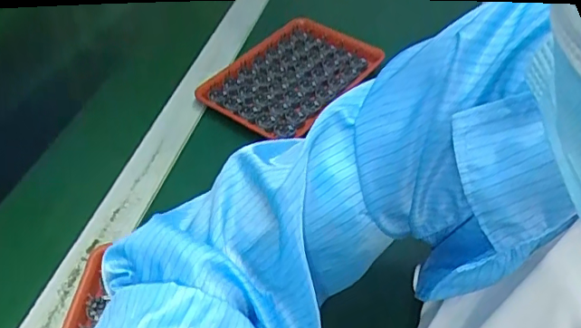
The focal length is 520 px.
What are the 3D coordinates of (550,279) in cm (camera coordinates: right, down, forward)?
(12.7, 5.6, 25.2)

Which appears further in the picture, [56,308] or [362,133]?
[56,308]

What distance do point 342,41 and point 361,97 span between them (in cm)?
44.4

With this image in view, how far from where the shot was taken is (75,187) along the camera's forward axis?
0.89 meters

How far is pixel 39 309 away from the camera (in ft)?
1.55

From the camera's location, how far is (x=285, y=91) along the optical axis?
26.63 inches

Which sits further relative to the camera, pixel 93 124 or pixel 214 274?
pixel 93 124

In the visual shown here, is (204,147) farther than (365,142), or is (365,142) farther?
(204,147)

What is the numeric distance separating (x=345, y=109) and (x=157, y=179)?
0.33m

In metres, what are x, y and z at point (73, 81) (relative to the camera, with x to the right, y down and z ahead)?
(-0.238, -0.091, 0.569)

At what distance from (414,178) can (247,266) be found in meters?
0.12

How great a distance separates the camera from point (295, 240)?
304 millimetres

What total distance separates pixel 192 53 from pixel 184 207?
0.36 meters

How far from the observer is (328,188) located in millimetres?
310

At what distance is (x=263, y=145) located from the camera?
0.37 metres

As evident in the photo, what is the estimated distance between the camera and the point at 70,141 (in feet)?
2.52

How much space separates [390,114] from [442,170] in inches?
1.67

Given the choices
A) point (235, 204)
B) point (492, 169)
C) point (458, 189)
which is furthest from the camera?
point (235, 204)

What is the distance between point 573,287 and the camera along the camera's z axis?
0.809 feet

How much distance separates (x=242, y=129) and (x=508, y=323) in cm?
43.6

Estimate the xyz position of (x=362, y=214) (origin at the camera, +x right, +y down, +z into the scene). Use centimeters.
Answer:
(4.3, 3.0, 30.7)

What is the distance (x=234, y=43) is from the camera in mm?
890

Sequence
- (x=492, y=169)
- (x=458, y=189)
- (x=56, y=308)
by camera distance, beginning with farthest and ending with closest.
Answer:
(x=56, y=308) → (x=458, y=189) → (x=492, y=169)
